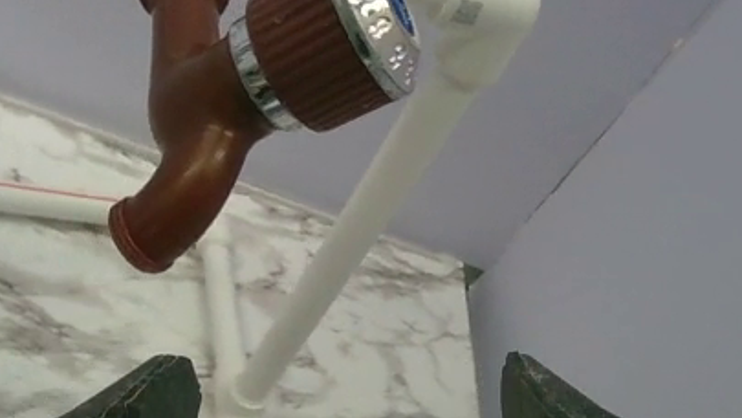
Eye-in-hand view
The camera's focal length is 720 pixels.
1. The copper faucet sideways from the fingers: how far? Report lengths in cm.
0.5 cm left
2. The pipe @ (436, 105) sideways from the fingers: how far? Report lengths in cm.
3.7 cm right
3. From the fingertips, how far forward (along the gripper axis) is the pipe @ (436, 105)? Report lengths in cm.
19.4 cm
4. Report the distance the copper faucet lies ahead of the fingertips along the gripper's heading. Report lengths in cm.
5.7 cm
